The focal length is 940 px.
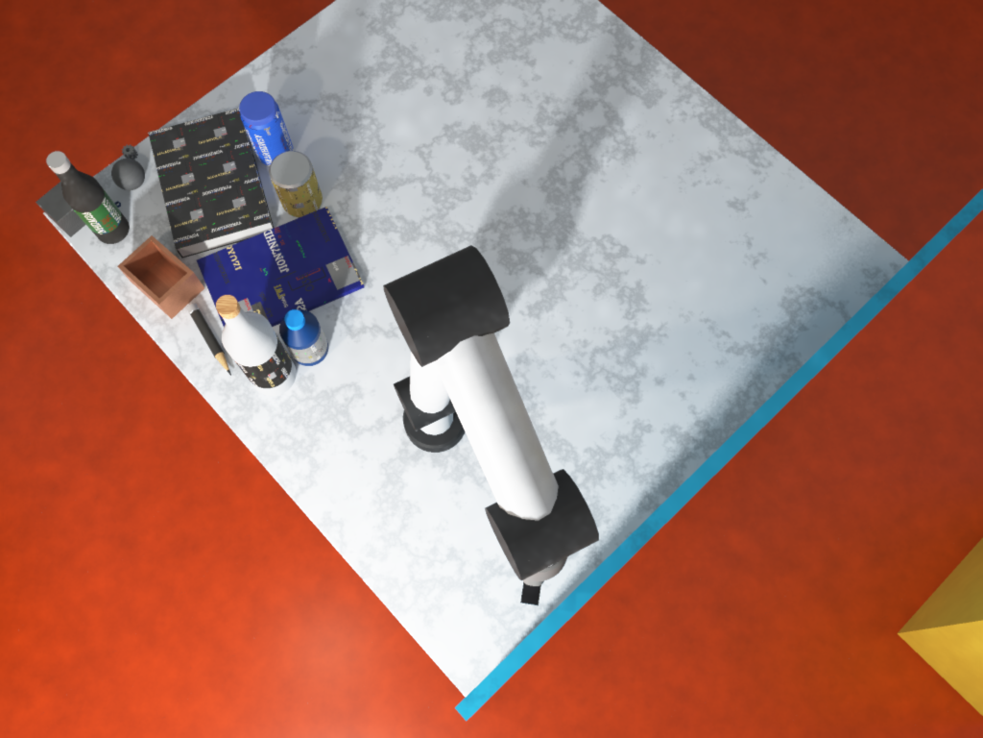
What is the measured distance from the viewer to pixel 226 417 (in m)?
1.566

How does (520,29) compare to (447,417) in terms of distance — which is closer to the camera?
(447,417)

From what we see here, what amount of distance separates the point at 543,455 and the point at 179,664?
1.538 m

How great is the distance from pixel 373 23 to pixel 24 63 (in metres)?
1.356

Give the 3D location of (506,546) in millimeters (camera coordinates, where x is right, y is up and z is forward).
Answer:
(14, -169, 893)

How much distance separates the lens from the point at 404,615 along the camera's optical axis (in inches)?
57.49

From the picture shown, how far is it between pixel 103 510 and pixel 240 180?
38.62 inches

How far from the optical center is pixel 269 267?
1641 mm

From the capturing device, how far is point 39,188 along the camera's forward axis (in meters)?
2.498

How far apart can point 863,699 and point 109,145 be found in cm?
233.4

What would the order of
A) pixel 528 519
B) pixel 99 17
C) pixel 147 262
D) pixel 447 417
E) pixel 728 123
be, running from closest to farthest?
pixel 528 519
pixel 447 417
pixel 147 262
pixel 728 123
pixel 99 17

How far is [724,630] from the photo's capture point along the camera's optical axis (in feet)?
6.970

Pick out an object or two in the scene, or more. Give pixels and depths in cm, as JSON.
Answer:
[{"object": "can", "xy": [296, 184], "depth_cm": 158.6}, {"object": "book", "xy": [209, 183], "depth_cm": 167.1}]

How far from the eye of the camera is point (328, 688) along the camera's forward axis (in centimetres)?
208.4

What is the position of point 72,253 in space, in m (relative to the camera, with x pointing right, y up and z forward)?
(-1.088, 0.300, 2.435)

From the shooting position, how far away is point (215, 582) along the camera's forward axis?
7.085ft

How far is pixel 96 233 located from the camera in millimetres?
1633

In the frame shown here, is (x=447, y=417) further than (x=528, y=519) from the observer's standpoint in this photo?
Yes
